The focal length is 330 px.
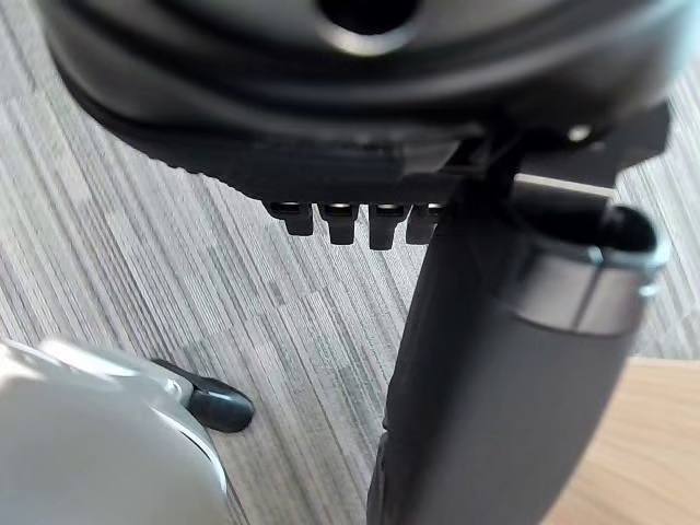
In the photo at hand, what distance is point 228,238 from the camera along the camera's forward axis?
22.92 inches

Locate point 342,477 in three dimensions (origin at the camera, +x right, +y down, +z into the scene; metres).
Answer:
(-0.038, 0.364, 0.603)

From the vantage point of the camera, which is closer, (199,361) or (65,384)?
(65,384)

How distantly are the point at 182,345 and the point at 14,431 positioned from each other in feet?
1.407

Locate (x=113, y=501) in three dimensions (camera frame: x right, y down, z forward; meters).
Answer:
(-0.120, 0.106, 0.155)

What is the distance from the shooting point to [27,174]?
1.636 ft

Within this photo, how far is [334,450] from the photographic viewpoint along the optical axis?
602mm

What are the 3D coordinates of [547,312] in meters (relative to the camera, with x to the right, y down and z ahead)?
(0.025, 0.004, 0.045)

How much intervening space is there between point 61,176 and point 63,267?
145 millimetres

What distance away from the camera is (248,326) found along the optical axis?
0.579 m

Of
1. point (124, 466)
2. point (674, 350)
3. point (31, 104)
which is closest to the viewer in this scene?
point (124, 466)

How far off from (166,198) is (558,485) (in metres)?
0.646

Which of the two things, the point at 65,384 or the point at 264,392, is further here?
the point at 264,392

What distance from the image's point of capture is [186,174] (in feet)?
1.871

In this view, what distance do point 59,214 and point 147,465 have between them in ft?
1.689

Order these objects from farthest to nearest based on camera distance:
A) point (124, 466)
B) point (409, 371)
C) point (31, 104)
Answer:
1. point (31, 104)
2. point (124, 466)
3. point (409, 371)

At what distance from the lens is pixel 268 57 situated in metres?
0.040

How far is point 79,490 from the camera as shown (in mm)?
144

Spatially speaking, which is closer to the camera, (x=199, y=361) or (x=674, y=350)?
(x=199, y=361)

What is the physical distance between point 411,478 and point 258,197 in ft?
0.235

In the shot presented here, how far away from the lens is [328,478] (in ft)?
1.950

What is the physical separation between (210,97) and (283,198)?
0.039m

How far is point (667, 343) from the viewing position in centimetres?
91.9
